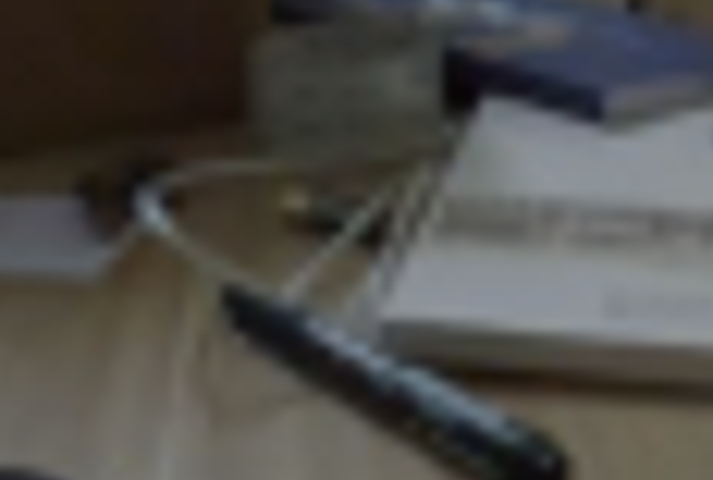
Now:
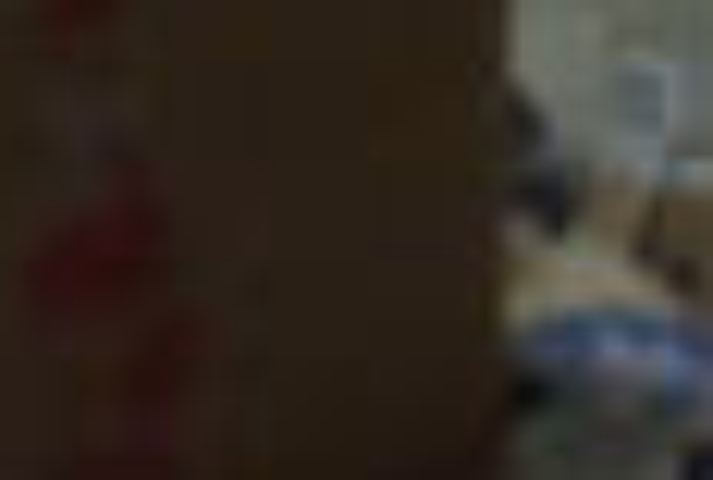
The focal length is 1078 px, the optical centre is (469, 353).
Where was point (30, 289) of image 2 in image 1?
out of view
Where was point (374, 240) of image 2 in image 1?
out of view
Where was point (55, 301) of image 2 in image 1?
out of view
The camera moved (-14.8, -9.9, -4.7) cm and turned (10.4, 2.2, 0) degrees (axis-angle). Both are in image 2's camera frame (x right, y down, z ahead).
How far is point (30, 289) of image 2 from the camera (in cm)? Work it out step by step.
Same point in image 1: out of view, so can't triangulate
Depth ≈ 49.0 cm
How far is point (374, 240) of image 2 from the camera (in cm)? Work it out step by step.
Same point in image 1: out of view, so can't triangulate
Depth ≈ 53.7 cm
